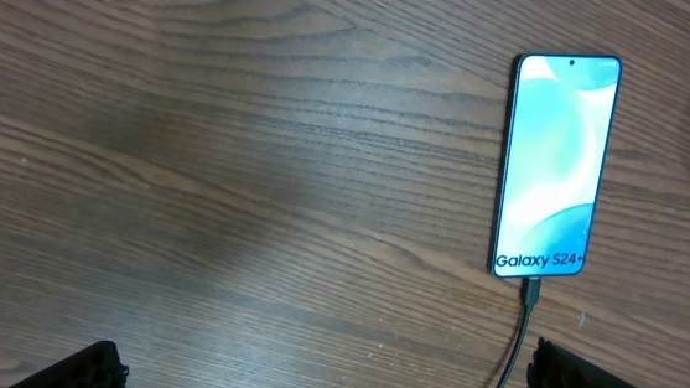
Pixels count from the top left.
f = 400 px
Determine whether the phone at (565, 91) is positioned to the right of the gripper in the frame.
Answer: Yes.
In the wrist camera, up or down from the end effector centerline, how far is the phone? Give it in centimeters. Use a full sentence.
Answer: The gripper's vertical error to the phone, expressed in its own frame, is 3.4 centimeters up.
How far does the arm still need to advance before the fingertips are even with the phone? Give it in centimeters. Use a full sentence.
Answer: The forward offset of the phone from the gripper's fingertips along the approach axis is 21.2 centimeters.
